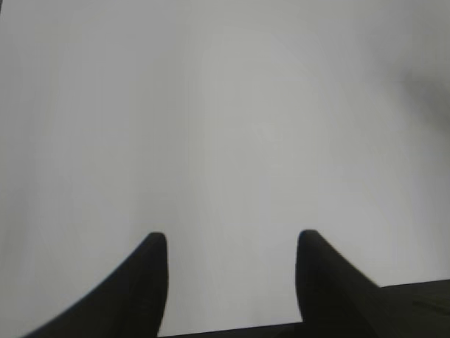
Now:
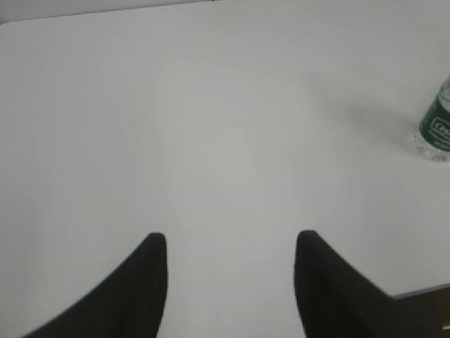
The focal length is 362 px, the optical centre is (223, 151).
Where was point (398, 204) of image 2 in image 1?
[430, 199]
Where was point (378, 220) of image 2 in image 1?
[406, 214]
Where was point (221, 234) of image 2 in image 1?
[251, 212]
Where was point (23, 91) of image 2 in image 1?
[57, 31]
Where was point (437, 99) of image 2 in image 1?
out of view
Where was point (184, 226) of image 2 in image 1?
[217, 200]
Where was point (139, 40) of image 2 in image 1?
out of view
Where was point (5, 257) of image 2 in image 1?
[55, 213]
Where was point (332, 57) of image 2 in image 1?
[393, 11]
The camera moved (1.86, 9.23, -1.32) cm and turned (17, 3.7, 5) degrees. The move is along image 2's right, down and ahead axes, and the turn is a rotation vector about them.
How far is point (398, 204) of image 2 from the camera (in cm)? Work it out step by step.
Same point in image 1: (430, 199)
Lens distortion: small
Without the rotation = (430, 199) rotated by (-17, -3.7, -5) degrees = (423, 293)
Disparity in y = 293 − 204 = 89 px
Pixels from centre = 293 − 151 = 142 px
Depth = (focal length × move down − pixels from centre × move ahead) / disparity = (362 × 9.23 − 142 × (-1.32)) / 89 = (3341.26 − (-187.44)) / 89 = 3528.7 / 89 = 39.6 cm
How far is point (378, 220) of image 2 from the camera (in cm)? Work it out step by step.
Same point in image 1: (406, 214)
Lens distortion: small
Without the rotation = (406, 214) rotated by (-17, -3.7, -5) degrees = (403, 313)
Disparity in y = 313 − 220 = 93 px
Pixels from centre = 313 − 151 = 162 px
Depth = (focal length × move down − pixels from centre × move ahead) / disparity = (362 × 9.23 − 162 × (-1.32)) / 93 = (3341.26 − (-213.84)) / 93 = 3555.1 / 93 = 38.2 cm
